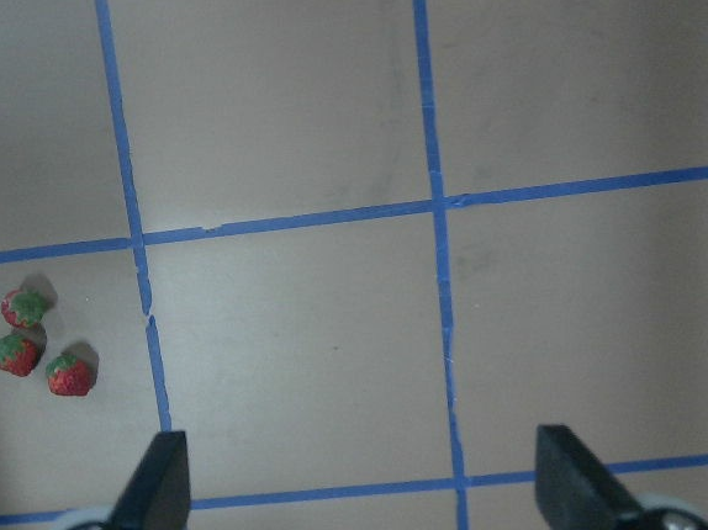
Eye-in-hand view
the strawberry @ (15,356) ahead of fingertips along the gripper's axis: 29 centimetres
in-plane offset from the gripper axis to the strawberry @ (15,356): left by 25 centimetres and down by 7 centimetres
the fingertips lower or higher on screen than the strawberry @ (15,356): lower
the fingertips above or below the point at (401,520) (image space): above
